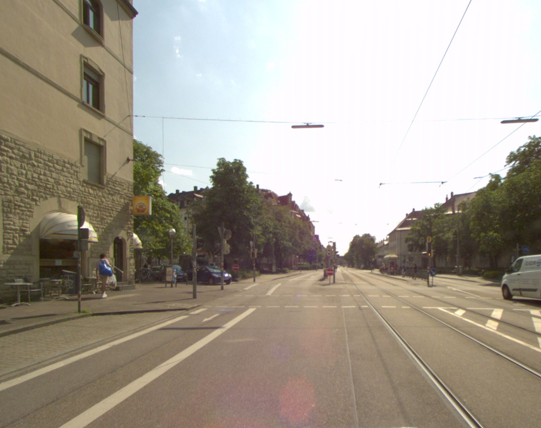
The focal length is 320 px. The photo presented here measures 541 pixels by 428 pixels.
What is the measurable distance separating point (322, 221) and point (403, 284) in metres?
24.3

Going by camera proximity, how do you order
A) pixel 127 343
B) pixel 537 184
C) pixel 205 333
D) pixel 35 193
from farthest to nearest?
pixel 537 184
pixel 35 193
pixel 205 333
pixel 127 343

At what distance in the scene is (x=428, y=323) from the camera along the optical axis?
818cm

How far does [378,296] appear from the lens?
15406mm

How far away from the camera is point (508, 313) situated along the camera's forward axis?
9.53 metres

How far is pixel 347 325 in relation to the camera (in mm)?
8350

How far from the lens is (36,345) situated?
714cm

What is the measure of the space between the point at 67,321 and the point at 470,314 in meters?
12.2

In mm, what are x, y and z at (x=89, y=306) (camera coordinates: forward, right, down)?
(11835, -6403, 3381)

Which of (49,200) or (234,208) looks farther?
(234,208)

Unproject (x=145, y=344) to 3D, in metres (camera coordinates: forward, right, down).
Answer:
(7.11, -2.77, 2.93)

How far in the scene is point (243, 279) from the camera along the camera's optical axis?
31.5 meters

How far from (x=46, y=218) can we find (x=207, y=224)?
2500cm

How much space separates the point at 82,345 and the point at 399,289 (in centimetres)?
1853

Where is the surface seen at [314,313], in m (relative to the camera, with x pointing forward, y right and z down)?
(10.56, 1.57, 3.44)

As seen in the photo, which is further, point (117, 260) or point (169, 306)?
point (117, 260)

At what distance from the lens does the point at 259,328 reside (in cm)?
824

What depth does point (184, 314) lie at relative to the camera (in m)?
11.2

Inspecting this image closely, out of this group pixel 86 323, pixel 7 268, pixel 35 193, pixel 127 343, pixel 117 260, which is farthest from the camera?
pixel 117 260

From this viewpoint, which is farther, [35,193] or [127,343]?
[35,193]

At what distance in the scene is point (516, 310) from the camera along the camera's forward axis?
10104 mm

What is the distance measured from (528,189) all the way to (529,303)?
20864 millimetres

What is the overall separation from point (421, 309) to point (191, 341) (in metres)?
8.37
